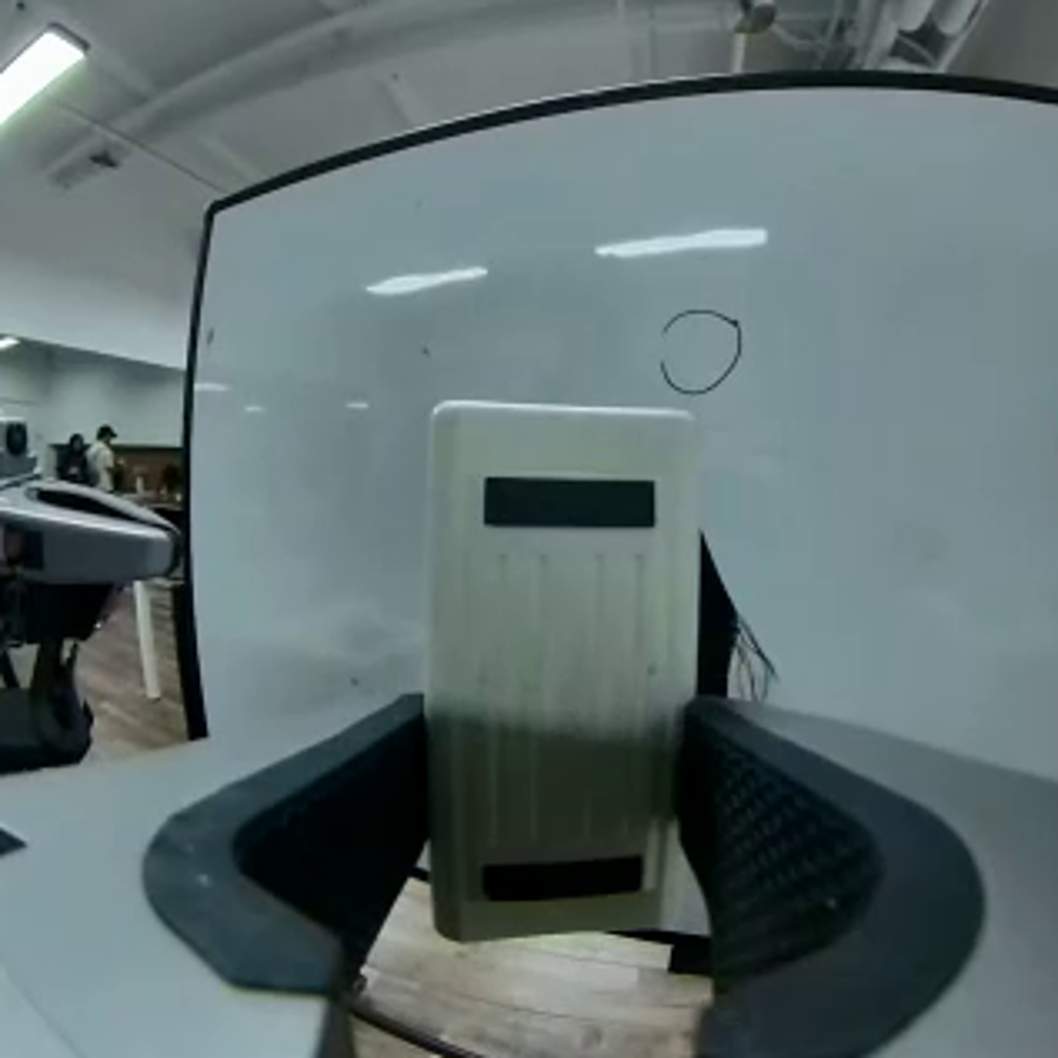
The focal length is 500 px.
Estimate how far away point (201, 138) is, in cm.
278.6
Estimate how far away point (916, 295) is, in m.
0.382
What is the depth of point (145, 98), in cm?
236.7
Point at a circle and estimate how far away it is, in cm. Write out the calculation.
Position in the image: (702, 355)
Edges: (700, 308), (700, 395)
Size in the image = 395 − 308 = 87 px
Physical size ≈ 8.1 cm
Depth = focal length × physical size ÷ size in the image = 500 × 8.1 ÷ 87 = 46.6 cm
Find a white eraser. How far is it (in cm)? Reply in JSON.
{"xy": [559, 662], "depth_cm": 9.1}
